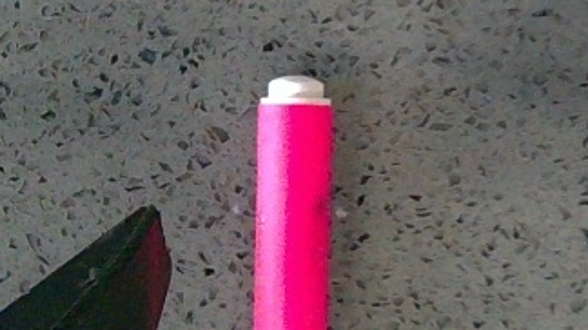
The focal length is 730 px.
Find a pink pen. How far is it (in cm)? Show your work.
Position in the image: (294, 116)
Edges: (254, 285), (327, 287)
Size in pixels = √((327 − 254)² + (287 − 285)²) = 73 px
Physical size ≈ 1.4 cm
Depth = focal length × physical size ÷ size in pixels = 730 × 1.4 ÷ 73 = 14.0 cm
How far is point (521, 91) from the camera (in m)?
0.156
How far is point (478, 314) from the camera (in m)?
0.152
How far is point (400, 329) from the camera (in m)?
0.152
